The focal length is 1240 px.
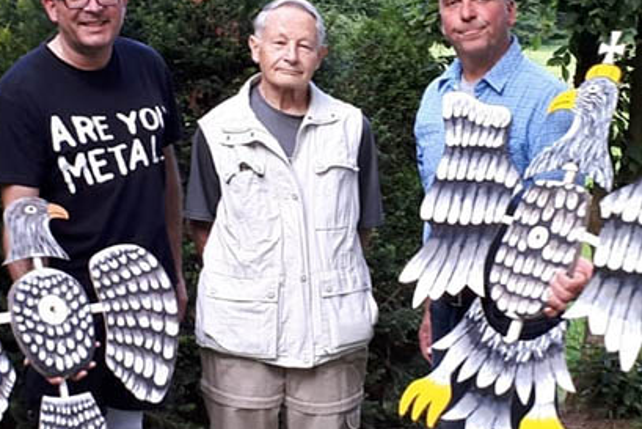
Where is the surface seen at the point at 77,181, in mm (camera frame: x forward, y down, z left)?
(3182, -85, 626)

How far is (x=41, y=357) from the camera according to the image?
305cm

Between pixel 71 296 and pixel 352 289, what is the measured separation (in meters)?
0.72

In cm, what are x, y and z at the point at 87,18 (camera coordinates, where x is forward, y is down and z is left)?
(313, -50, 59)

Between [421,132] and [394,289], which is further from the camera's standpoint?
[394,289]

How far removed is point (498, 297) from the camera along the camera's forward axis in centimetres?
306

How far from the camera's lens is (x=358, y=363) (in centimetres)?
335

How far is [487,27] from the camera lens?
309cm

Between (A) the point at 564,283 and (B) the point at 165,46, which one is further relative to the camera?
(B) the point at 165,46

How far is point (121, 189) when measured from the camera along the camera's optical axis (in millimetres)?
3229

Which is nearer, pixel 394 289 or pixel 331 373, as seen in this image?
pixel 331 373

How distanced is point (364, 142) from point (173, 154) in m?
0.61

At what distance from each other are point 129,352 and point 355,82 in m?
2.24

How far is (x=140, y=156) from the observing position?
3.25 m

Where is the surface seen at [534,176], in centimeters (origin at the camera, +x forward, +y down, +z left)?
(306, -9, -53)

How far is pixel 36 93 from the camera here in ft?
10.3

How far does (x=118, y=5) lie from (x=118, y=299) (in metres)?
0.76

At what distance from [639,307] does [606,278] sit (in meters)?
0.10

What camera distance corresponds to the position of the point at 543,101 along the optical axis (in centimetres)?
312

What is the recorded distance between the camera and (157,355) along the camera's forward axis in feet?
10.4

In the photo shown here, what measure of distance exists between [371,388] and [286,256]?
2060 mm
